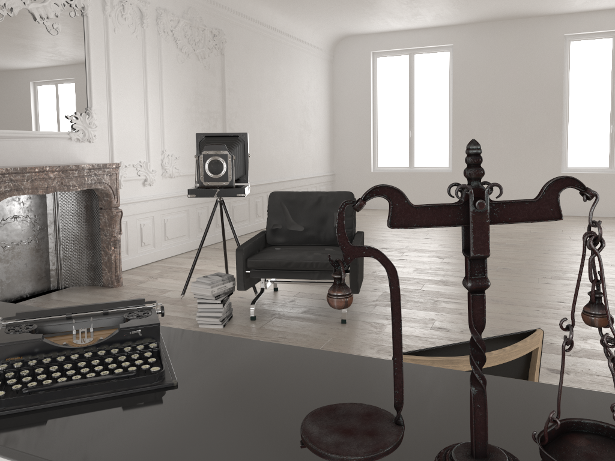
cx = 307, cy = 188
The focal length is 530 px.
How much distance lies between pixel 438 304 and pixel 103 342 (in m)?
3.86

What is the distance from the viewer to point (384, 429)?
2.45ft

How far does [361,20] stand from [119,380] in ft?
32.8

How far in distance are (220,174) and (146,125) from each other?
2.06 meters

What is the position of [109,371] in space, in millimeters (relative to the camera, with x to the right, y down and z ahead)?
(-401, 372, 1074)

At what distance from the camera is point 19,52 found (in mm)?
4777

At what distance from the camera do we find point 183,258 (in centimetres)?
669

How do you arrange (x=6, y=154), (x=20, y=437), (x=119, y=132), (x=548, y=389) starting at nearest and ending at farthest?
(x=20, y=437)
(x=548, y=389)
(x=6, y=154)
(x=119, y=132)

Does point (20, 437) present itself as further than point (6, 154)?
No

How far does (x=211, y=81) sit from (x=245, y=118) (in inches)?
41.5

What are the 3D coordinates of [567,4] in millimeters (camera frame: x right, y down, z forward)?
(4557, -3222, 9315)

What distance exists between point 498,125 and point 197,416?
34.8ft

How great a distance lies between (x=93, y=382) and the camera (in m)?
1.08

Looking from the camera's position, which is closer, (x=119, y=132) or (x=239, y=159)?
(x=239, y=159)

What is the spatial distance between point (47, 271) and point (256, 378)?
4.80 m

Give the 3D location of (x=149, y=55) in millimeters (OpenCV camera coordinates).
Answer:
(-1890, -1590, 6366)

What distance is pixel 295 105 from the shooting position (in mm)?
10156

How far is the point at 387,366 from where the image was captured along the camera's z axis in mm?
1153

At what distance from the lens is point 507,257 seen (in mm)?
6490

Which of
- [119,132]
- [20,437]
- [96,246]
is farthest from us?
[119,132]

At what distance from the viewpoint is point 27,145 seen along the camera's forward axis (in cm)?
487

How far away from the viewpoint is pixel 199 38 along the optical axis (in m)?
7.25
